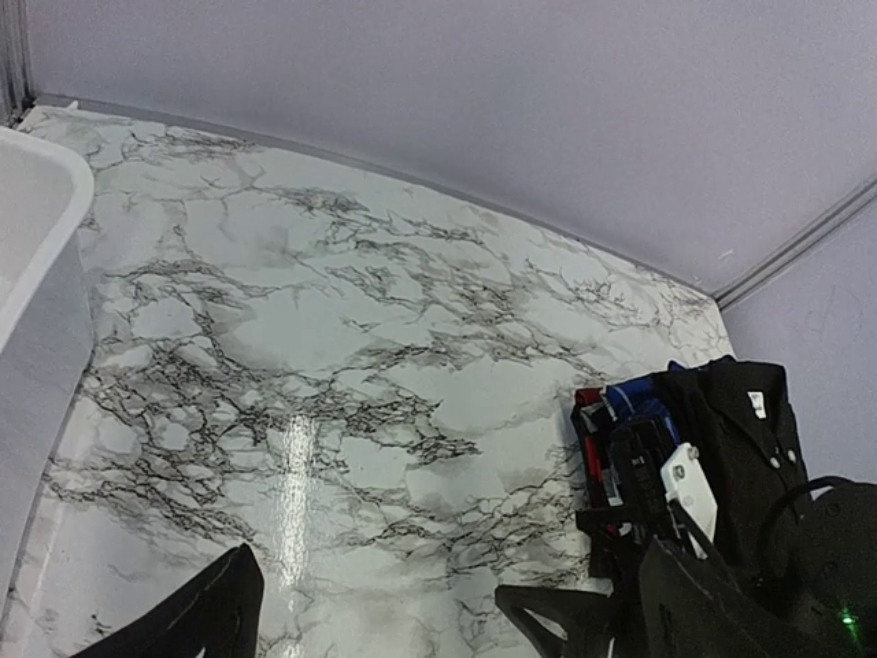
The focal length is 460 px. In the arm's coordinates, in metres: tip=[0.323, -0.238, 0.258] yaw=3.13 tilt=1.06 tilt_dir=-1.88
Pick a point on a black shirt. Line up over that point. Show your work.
Black shirt: pixel (747, 425)
Going straight down, the gripper lands at: (292, 581)
Gap right in the image ≈ 0.336 m
Gap up in the image ≈ 0.110 m
Image right, in the arm's axes = (cos(yaw), sin(yaw)) = (cos(3.13), sin(3.13)) = (-1.000, 0.012)
Image up, in the arm's axes = (-sin(yaw), cos(yaw)) = (-0.012, -1.000)
Move = gap right · image right + gap up · image up = 0.336 · (-1.000, 0.012) + 0.110 · (-0.012, -1.000) = (-0.337, -0.106) m
Target = tip + move = (0.323, -0.238) + (-0.337, -0.106) = (-0.014, -0.344) m
Distance to move = √((-0.337)² + (-0.106)²) = 0.353 m
Lined up to begin with (within 0.02 m)? 0.353 ≥ 0.02, so no
